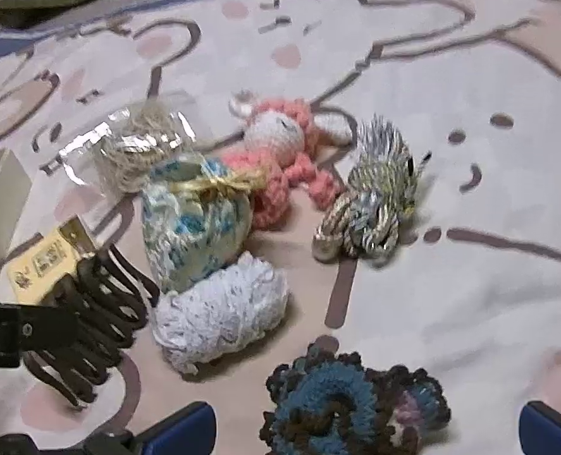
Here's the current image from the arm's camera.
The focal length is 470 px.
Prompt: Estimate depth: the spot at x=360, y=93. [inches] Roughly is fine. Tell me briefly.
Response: I'd say 16 inches.

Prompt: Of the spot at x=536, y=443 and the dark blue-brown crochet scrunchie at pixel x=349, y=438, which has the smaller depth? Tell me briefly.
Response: The spot at x=536, y=443 is closer to the camera.

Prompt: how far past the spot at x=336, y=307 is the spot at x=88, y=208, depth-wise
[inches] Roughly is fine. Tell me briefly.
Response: 4 inches more distance.

